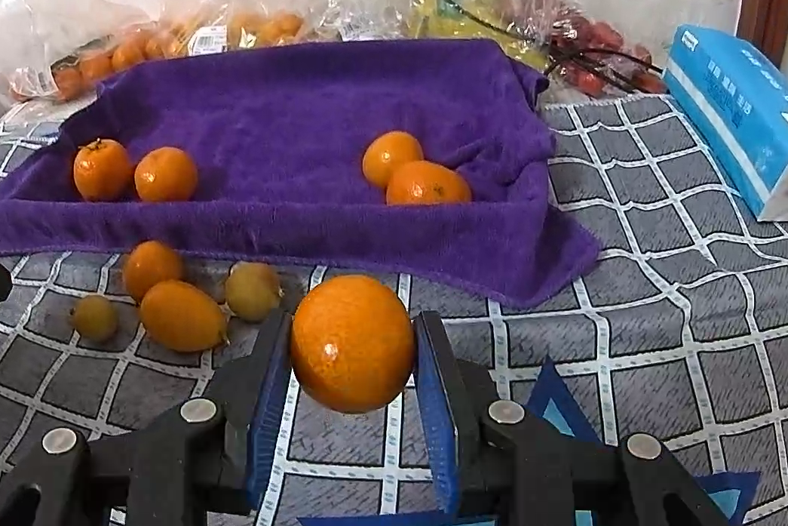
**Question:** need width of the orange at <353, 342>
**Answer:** 2.9 cm

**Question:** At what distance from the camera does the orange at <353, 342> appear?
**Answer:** 10.1 cm

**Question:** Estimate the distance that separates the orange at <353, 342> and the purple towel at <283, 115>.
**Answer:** 27.1 cm

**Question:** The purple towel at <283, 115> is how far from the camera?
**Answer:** 34.8 cm

